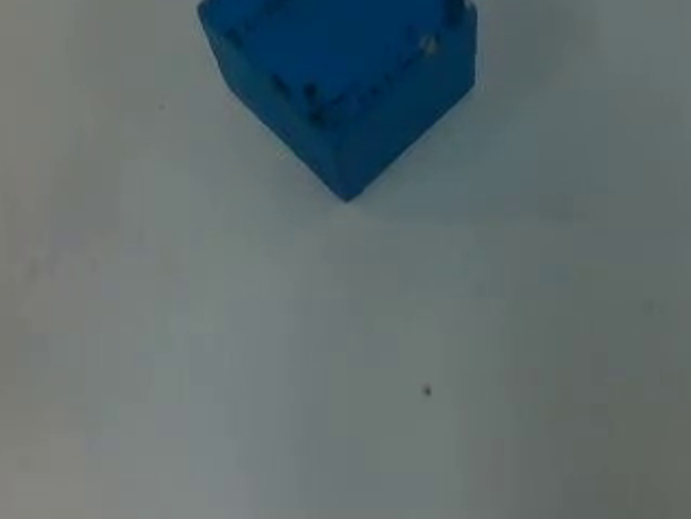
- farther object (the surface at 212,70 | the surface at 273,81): the surface at 212,70
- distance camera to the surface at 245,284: 36.3cm
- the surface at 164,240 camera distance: 36.8cm
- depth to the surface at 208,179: 37.3cm
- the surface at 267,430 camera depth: 35.1cm
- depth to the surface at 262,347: 35.7cm
